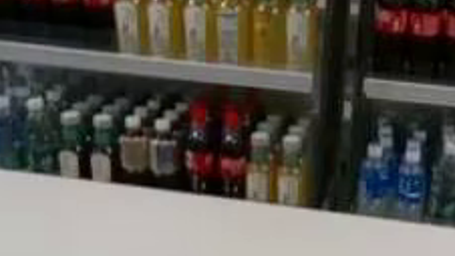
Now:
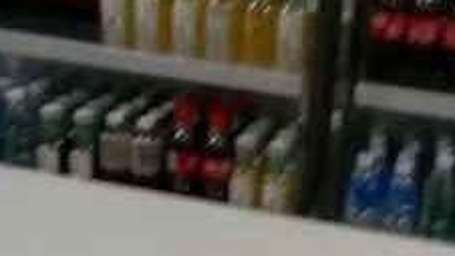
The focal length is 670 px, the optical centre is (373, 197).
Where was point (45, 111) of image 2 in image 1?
[63, 118]
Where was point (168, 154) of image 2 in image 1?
[184, 153]
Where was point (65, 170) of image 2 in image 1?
[86, 174]
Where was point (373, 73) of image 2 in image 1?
[379, 67]
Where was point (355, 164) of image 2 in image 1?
[366, 154]
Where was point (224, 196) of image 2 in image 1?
[240, 192]
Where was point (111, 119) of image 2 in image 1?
[128, 123]
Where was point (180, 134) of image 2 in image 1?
[196, 133]
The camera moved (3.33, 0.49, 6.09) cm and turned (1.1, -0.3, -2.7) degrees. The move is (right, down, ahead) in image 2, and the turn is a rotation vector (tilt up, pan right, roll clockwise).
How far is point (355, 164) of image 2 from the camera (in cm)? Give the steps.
In image 1: (366, 154)
Lens distortion: small
Without the rotation = (366, 154) rotated by (-1.1, 0.3, 2.7) degrees = (371, 167)
Disparity in x = 371 - 355 = 16 px
Pixels from centre = 371 - 373 = -2 px
Depth = (focal length · move right - pixels from centre · move ahead) / disparity = (670 · 3.33 - (-2) · 6.09) / 16 = (2231.1 - (-12.18)) / 16 = 2243.28 / 16 = 140.2 cm
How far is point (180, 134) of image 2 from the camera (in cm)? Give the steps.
In image 1: (196, 133)
Lens distortion: small
Without the rotation = (196, 133) rotated by (-1.1, 0.3, 2.7) degrees = (203, 138)
Disparity in x = 203 - 180 = 23 px
Pixels from centre = 203 - 373 = -170 px
Depth = (focal length · move right - pixels from centre · move ahead) / disparity = (670 · 3.33 - (-170) · 6.09) / 23 = (2231.1 - (-1035.3)) / 23 = 3266.4 / 23 = 142.0 cm
